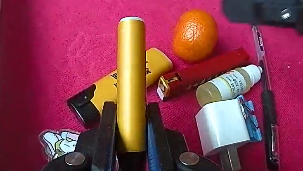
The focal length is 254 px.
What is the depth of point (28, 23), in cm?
21.5
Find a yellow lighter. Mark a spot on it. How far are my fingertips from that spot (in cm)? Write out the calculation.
Where the fingertips would meet: pixel (128, 115), depth: about 13.1 cm
Yellow lighter: pixel (131, 94), depth: about 10.0 cm
Ahead = object depth - fingertip depth = 10.0 - 13.1 = -3.1 cm
Right of the fingertips: about 0.1 cm
Down from the fingertips: about -1.7 cm
Distance = sqrt(ahead^2 + right^2 + down^2) = sqrt((-3.1)^2 + 0.1^2 + (-1.7)^2) = 3.5 cm
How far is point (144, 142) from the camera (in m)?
0.10
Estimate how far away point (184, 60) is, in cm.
19.9
